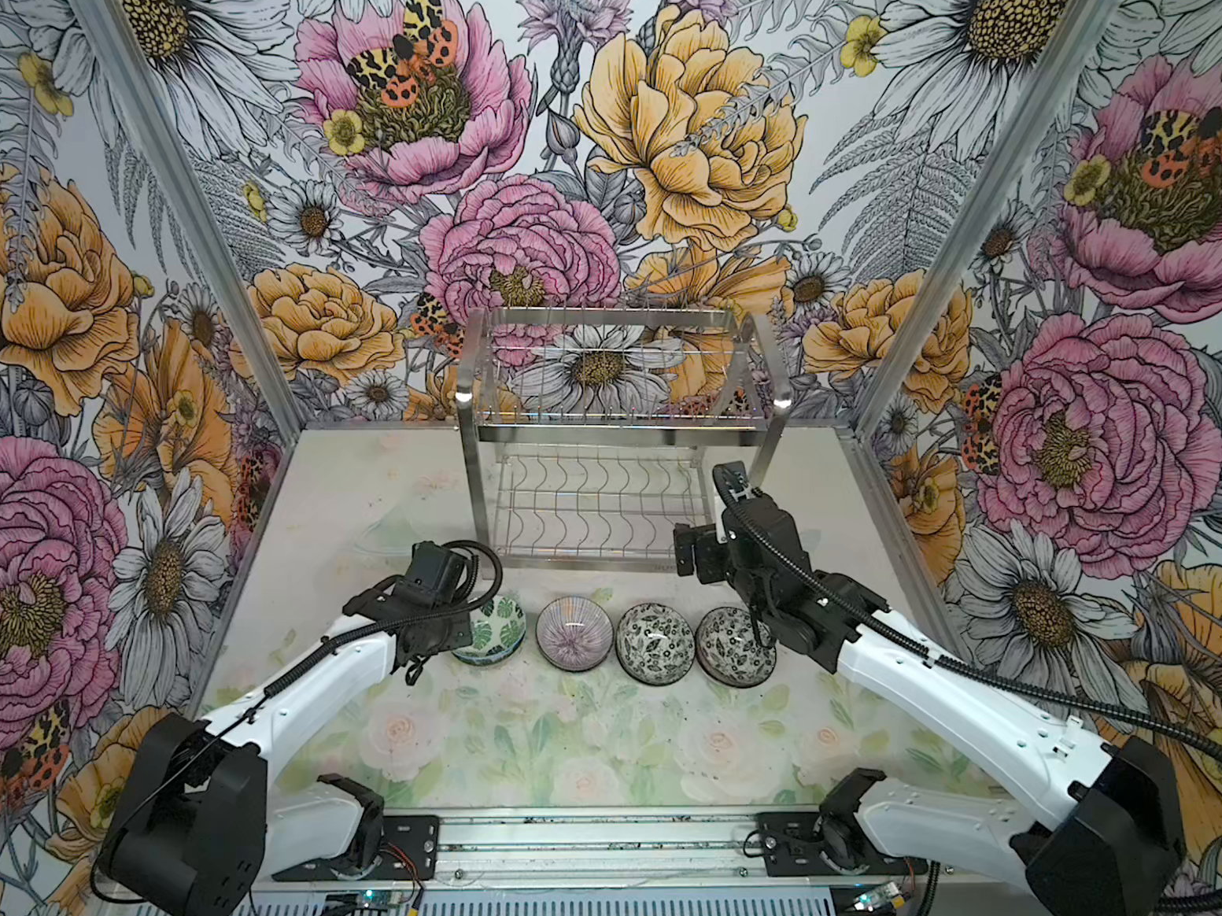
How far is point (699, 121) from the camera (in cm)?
84.7
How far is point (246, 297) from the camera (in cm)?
101.9
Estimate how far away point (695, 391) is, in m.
1.217
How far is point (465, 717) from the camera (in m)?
0.859
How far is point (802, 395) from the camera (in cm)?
123.9
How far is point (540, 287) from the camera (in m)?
1.031
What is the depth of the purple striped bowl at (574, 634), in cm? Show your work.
Actual size ~ 11.7 cm
Edges: (546, 605), (603, 662)
Apparent size = sqrt((603 - 546)**2 + (662 - 605)**2) = 81 px
Focal length ~ 600 px
Depth = focal length * actual size / apparent size = 600 * 11.7 / 81 = 86.7 cm
